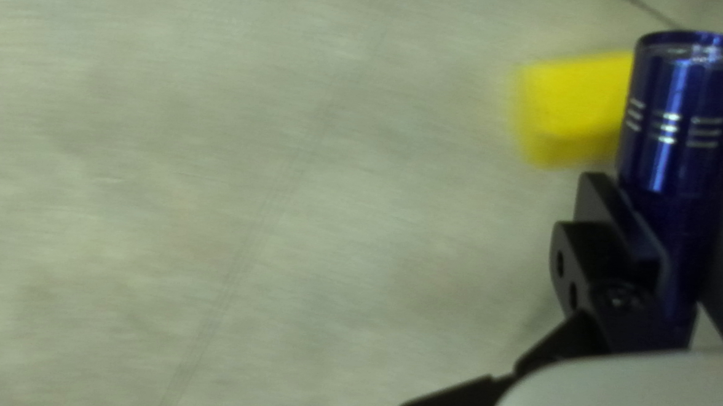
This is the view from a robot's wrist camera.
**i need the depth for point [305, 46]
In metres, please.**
It's roughly 0.242 m from the lens.

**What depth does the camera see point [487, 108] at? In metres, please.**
I'd say 0.260 m.

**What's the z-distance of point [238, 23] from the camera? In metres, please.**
I'd say 0.237 m.

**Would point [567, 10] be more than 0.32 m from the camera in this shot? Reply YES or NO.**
NO.

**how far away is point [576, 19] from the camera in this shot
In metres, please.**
It's 0.244 m away.

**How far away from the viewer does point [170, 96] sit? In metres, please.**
It's about 0.248 m away.

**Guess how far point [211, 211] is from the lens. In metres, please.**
Somewhere near 0.273 m.

